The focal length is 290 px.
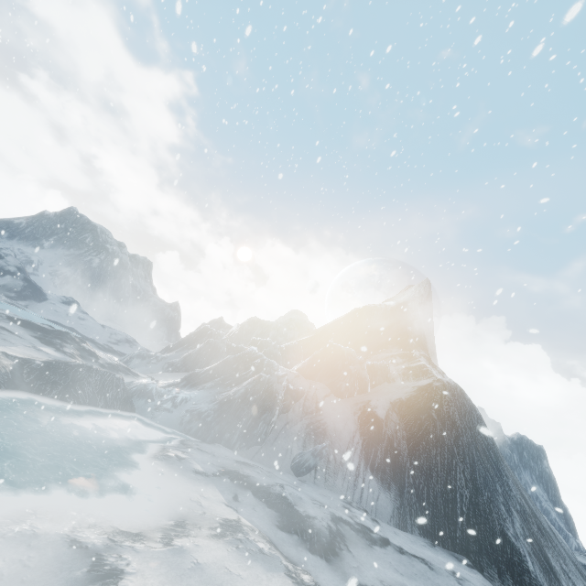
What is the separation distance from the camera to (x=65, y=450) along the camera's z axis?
801cm

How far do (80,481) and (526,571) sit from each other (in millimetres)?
20041

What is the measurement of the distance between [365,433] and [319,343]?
23241mm

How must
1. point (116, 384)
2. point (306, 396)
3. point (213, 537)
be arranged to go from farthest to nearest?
1. point (306, 396)
2. point (116, 384)
3. point (213, 537)

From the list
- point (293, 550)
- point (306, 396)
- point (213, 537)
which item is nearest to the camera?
point (213, 537)

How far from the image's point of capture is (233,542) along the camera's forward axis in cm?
608

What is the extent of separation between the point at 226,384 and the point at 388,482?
36.8 feet

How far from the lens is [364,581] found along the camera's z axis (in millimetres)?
7602

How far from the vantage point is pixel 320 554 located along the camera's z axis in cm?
804

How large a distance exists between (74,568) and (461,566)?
16730 mm

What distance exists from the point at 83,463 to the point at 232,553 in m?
4.84

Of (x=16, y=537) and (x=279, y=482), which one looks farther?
(x=279, y=482)

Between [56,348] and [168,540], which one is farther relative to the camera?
[56,348]

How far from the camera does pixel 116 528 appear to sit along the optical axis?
5.35 metres

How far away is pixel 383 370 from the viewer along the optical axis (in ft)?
91.1

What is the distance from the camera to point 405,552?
1119 cm

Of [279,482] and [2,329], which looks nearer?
[279,482]

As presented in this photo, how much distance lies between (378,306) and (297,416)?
110 ft

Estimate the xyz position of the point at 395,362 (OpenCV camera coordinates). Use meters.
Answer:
(10.96, 7.42, 31.47)

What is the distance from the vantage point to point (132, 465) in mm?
8711

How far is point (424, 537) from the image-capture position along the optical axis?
1480 cm

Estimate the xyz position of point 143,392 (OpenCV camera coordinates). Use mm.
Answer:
(-7668, 5089, 15008)

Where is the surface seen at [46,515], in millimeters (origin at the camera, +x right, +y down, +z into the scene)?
(-4145, 3745, 4922)
